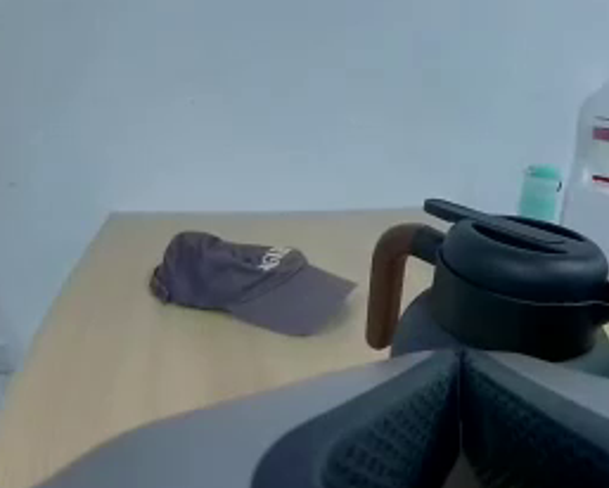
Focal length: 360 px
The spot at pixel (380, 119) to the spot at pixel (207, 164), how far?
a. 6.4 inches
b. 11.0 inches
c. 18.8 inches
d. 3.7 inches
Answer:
c. 18.8 inches
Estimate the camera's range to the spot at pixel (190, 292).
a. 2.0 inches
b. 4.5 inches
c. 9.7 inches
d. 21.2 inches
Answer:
d. 21.2 inches
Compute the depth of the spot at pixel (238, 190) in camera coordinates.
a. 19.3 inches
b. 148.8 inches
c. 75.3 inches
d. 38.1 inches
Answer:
d. 38.1 inches
